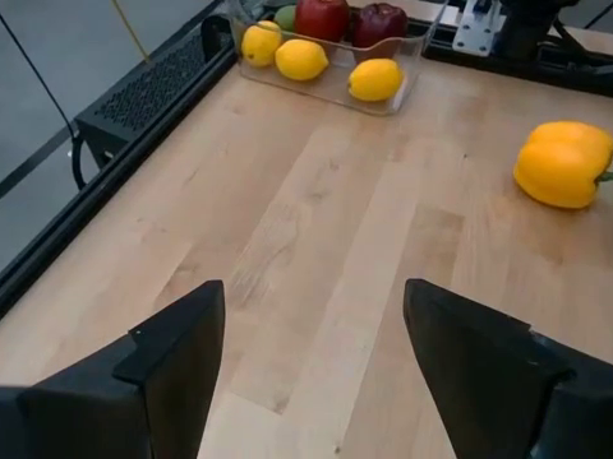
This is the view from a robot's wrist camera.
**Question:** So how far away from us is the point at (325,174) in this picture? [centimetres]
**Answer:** 46.4 cm.

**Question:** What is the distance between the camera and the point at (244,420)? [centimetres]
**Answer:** 30.0 cm.

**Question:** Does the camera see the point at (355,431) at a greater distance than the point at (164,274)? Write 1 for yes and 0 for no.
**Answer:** 0

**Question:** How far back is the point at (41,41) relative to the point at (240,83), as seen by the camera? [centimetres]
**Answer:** 167.8 cm.

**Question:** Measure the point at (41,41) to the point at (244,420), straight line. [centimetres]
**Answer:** 272.1 cm.

